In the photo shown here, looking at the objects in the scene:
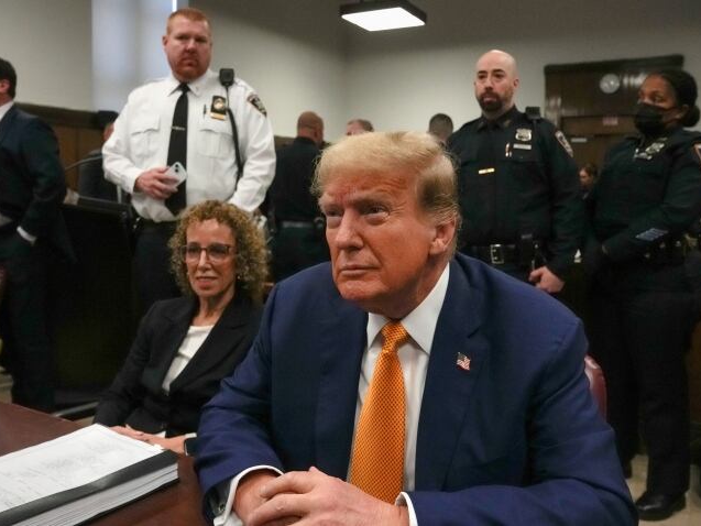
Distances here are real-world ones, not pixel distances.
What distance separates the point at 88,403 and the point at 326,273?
2.54 metres

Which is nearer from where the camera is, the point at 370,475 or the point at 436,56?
the point at 370,475

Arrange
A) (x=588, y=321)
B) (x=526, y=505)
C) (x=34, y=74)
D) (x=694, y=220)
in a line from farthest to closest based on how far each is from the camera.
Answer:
(x=34, y=74) > (x=588, y=321) > (x=694, y=220) > (x=526, y=505)

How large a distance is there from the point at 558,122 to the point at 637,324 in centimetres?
776

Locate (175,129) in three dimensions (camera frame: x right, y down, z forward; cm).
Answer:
(-67, -51, 274)

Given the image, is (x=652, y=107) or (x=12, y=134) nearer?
(x=652, y=107)

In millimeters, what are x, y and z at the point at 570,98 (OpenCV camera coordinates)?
(3030, -2265, 9801)

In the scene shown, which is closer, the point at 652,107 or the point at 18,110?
the point at 652,107

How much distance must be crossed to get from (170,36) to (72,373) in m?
1.80

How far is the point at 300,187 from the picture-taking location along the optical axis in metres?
5.01

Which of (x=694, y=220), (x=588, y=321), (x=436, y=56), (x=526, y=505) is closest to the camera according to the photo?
(x=526, y=505)

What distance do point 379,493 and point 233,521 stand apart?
0.77 feet

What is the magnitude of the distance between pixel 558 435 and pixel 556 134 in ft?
6.64

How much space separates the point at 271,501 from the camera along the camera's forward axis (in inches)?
38.2

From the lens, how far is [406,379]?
118 cm

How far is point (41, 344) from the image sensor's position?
133 inches

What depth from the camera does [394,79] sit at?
11091 millimetres

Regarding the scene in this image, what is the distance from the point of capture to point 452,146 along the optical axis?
3.01 meters

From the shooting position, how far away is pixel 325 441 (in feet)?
3.84

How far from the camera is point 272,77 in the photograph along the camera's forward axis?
9598mm

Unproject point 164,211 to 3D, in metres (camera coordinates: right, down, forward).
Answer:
(-0.70, -0.19, 2.70)

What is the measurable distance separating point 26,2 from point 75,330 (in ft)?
13.3

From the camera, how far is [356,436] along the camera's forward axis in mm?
1166
